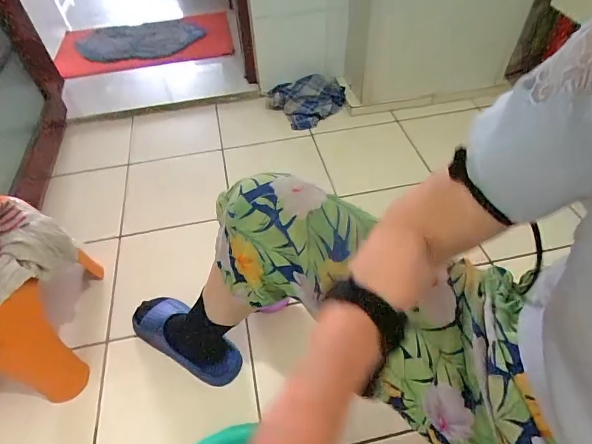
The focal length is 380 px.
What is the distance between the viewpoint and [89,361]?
787mm

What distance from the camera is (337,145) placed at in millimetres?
1269

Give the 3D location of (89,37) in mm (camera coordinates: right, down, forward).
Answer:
(-983, -877, 1810)

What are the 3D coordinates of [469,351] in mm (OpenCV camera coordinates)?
(183, 137, 401)

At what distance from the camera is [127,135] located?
1.246 metres

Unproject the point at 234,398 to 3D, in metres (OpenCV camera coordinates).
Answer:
(-0.126, 0.363, 0.781)

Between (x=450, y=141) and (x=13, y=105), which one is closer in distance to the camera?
(x=13, y=105)

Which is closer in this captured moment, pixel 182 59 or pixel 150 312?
pixel 150 312

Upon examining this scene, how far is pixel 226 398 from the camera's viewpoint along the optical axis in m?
0.778

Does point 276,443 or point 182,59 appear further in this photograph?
point 182,59

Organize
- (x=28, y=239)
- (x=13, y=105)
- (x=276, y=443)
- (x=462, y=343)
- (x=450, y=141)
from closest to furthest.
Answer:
1. (x=276, y=443)
2. (x=462, y=343)
3. (x=28, y=239)
4. (x=13, y=105)
5. (x=450, y=141)

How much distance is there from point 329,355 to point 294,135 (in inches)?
40.81

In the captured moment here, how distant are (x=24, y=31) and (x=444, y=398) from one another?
1434 mm

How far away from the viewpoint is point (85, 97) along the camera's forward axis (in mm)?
1618

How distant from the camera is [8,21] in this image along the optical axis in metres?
1.075

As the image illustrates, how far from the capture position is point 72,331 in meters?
0.890

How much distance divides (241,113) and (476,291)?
0.972 metres

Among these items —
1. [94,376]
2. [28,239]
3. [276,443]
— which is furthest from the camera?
[94,376]

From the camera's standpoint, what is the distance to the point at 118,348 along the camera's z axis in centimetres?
79.5

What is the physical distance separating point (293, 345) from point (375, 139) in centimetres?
77.2

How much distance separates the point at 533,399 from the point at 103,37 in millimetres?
2121

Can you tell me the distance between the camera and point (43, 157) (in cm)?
123.2

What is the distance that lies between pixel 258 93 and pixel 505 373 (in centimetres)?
117.0
